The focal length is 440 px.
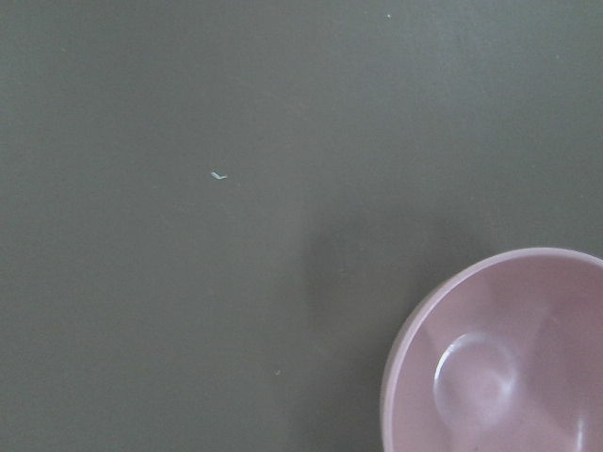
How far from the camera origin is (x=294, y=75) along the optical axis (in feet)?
0.76

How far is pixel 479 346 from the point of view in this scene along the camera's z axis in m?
0.21

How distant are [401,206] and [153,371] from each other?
0.15 m

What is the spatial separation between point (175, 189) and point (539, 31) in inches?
8.79

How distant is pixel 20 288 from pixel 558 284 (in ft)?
0.82

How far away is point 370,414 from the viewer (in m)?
0.21

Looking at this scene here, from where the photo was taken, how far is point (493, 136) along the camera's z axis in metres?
0.24

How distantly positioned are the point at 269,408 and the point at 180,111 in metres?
0.15

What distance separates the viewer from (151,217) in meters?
0.21

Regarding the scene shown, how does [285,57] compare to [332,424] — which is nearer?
[332,424]

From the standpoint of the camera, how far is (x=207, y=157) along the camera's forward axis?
22.2cm

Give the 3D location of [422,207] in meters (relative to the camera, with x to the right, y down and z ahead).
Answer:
(0.063, -0.011, 0.231)

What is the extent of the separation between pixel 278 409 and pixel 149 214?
0.372 feet

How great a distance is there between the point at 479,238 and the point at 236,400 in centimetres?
14.8

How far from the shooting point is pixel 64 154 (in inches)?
8.44

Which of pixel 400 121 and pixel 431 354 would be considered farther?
pixel 400 121

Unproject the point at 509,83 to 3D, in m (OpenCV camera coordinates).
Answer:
(0.116, -0.081, 0.245)

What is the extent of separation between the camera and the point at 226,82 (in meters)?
0.23

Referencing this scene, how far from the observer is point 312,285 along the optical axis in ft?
0.72

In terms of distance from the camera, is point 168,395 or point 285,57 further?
point 285,57

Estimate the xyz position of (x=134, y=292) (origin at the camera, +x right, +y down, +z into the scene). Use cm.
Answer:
(-8.0, 3.1, 21.0)
